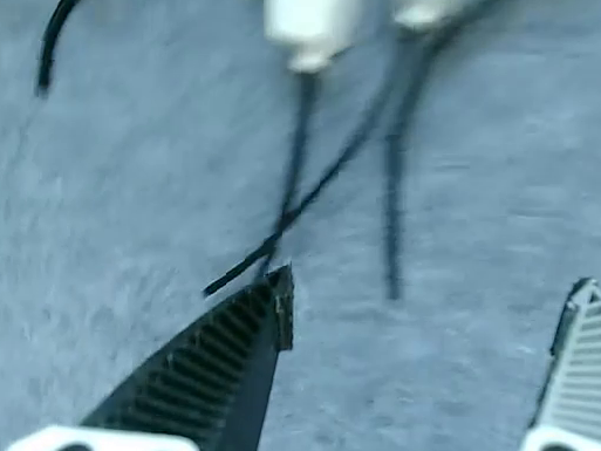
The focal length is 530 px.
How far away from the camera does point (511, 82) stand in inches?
7.02

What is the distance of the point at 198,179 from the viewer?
225 millimetres

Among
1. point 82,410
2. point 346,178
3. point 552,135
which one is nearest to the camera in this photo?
point 552,135

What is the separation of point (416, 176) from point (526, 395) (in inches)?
3.38

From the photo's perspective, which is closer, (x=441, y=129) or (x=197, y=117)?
(x=441, y=129)

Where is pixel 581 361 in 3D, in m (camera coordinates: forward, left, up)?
(0.092, -0.049, -0.024)

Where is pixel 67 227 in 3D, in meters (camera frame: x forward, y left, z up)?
(0.251, 0.108, -0.001)

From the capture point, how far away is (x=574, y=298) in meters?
0.11

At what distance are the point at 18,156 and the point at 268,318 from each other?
19.7 centimetres

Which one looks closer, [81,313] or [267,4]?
[267,4]

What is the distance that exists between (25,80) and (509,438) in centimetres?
25.7

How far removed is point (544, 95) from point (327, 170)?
8.0cm

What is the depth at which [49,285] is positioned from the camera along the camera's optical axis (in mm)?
258

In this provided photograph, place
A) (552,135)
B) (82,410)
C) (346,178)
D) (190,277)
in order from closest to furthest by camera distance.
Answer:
(552,135)
(346,178)
(190,277)
(82,410)

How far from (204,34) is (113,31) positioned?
4.5cm

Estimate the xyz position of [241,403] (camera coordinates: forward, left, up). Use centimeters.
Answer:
(9.7, 1.1, -3.2)

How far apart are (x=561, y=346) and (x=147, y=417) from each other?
7.5 cm

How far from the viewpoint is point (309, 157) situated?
0.21 m

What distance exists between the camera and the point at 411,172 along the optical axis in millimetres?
193

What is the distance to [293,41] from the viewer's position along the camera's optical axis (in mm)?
177

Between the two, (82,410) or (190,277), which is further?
(82,410)

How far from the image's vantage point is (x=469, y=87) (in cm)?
18.3

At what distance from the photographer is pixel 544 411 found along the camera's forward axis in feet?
0.27
